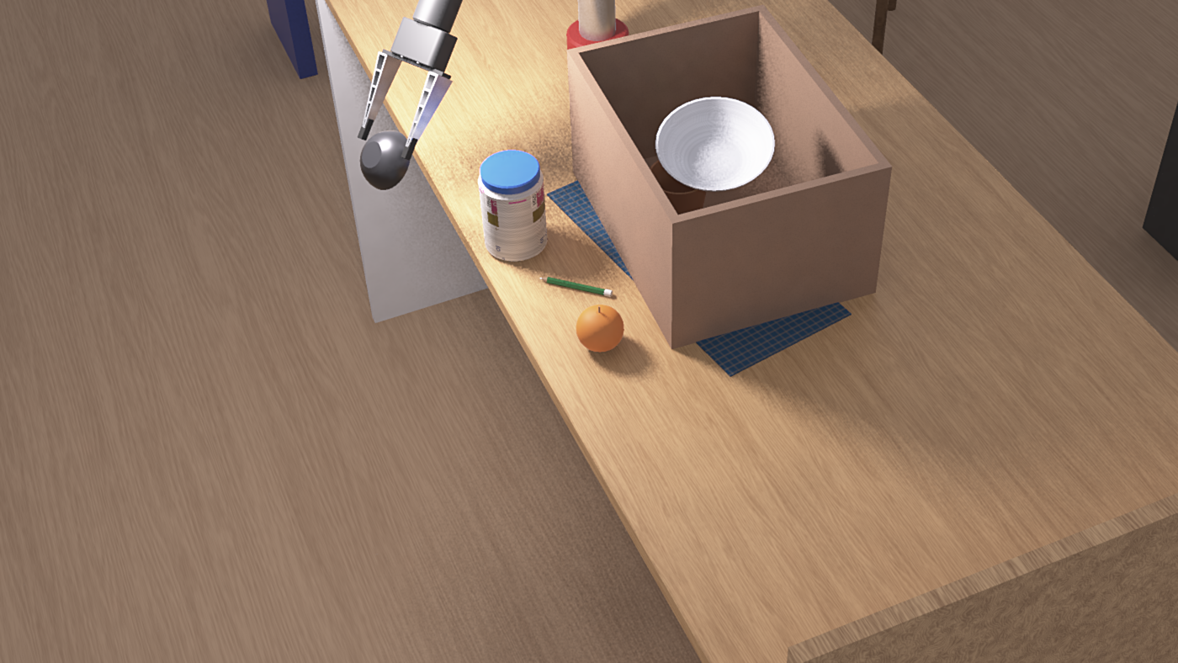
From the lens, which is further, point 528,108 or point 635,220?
point 528,108

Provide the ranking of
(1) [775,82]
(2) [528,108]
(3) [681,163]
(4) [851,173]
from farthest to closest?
1. (2) [528,108]
2. (1) [775,82]
3. (3) [681,163]
4. (4) [851,173]

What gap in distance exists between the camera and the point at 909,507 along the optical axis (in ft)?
6.20

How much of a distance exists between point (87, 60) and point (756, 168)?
252.3 cm

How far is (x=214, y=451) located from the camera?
3.10 m

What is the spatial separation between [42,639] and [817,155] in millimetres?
1623

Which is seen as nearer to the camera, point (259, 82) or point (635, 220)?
point (635, 220)

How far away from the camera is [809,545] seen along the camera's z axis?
6.087 ft

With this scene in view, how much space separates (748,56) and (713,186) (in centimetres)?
29.8

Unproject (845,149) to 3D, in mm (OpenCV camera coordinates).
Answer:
(341, -242, 2098)

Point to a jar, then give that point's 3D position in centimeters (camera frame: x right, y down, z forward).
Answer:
(512, 205), at (-10.4, -17.1, 214.7)

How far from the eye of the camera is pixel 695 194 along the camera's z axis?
219.3 cm

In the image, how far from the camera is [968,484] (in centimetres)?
191.3

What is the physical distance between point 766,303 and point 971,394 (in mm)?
290

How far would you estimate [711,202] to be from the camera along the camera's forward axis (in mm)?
2300

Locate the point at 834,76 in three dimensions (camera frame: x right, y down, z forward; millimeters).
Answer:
(391, -406, 2514)

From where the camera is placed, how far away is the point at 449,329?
3317 mm

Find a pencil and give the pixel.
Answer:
(577, 286)

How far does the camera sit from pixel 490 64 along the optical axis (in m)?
2.57
